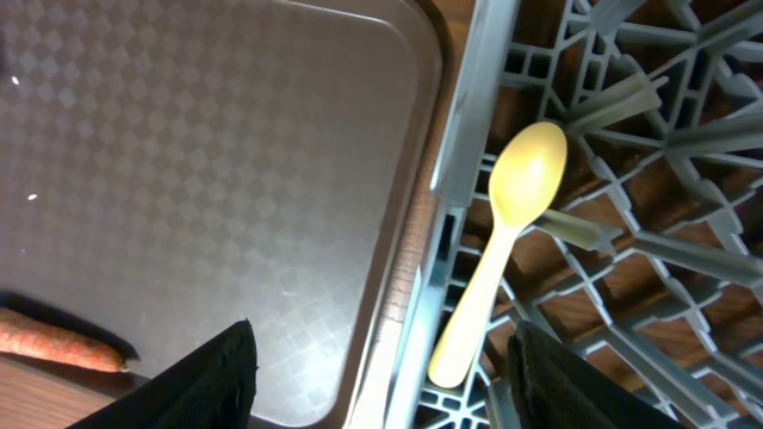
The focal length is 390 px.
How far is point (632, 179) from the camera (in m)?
0.214
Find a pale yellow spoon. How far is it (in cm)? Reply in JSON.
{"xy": [526, 178], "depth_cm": 18.5}
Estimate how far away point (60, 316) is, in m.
0.282
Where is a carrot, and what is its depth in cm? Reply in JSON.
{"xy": [32, 339], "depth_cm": 26.3}
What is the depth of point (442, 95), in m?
0.227
